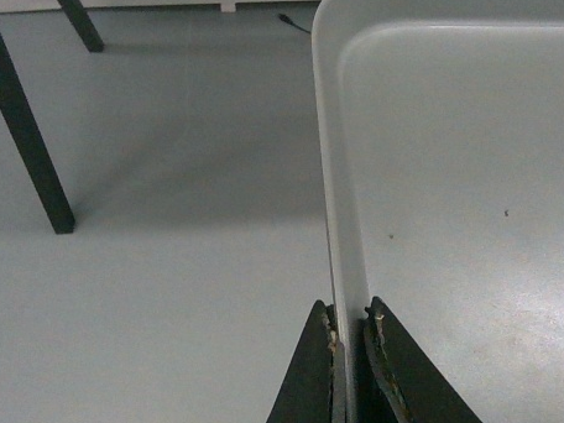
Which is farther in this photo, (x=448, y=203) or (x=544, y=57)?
(x=544, y=57)

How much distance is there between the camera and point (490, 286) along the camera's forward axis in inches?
4.30

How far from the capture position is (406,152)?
0.13m

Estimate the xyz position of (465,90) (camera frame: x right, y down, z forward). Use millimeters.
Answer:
(52, -35, 140)

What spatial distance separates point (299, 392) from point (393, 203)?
0.197ft

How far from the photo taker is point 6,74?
82.0cm

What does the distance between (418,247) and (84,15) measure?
4.325ft

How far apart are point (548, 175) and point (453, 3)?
63 mm

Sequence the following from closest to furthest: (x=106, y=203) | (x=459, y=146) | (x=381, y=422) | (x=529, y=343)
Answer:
(x=381, y=422), (x=529, y=343), (x=459, y=146), (x=106, y=203)

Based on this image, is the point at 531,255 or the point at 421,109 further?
the point at 421,109

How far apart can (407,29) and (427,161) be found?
53 mm

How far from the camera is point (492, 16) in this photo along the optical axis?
0.15 metres

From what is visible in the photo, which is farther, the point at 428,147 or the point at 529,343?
the point at 428,147

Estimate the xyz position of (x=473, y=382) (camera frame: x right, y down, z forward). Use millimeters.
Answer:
(37, 33, 96)

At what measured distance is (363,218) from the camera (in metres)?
0.12

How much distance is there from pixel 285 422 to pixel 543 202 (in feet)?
0.29

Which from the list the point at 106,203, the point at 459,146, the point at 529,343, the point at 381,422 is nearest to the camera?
the point at 381,422

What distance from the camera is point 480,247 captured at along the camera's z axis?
113 mm

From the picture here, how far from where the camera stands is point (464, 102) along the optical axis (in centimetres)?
13.8

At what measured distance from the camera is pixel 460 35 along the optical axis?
6.02 inches

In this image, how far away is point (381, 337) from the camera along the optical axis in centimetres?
8.2

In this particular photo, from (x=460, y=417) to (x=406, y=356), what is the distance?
0.041ft

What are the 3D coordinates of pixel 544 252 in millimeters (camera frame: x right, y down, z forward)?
(63, 10, 117)
